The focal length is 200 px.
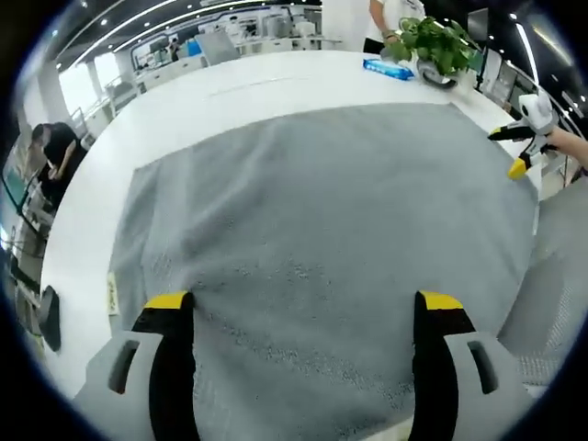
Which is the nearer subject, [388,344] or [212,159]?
[388,344]

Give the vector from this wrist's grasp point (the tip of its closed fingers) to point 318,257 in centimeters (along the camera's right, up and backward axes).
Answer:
(1.4, 2.1, -0.9)

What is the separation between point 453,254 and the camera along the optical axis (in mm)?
128

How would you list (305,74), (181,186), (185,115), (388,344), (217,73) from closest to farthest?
(388,344), (181,186), (185,115), (305,74), (217,73)

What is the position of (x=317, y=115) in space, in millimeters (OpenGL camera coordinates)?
(23, 143, -255)

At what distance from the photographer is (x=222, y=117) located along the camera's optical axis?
0.267 metres

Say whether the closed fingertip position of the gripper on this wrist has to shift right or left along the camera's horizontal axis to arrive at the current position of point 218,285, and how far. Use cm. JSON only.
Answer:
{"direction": "left", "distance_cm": 5.5}

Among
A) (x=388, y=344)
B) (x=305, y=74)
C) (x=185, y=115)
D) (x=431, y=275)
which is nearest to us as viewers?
(x=388, y=344)

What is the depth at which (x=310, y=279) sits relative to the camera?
0.406 ft

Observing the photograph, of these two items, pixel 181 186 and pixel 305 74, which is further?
pixel 305 74

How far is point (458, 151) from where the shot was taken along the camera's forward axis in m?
0.220

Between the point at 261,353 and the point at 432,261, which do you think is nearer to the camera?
the point at 261,353

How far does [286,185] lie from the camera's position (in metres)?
0.173

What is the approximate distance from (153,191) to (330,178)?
195 mm

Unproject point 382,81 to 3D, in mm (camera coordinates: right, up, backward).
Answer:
(227, 373, -417)

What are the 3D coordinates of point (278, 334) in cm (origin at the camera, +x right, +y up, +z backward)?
(-1.4, -7.4, -10.3)

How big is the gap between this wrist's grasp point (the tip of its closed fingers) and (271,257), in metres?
0.029

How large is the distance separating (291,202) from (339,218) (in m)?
0.041

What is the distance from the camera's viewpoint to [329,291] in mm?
119

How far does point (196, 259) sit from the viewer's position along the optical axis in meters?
0.131

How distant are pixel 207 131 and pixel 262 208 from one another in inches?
6.91

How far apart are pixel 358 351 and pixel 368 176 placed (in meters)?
0.150

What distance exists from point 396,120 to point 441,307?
0.279 meters

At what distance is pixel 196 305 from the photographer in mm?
111

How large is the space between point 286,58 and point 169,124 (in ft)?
1.973

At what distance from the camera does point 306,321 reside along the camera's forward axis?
108mm

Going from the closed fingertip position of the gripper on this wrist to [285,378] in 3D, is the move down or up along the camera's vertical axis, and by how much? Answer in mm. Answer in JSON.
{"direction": "down", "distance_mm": 47}
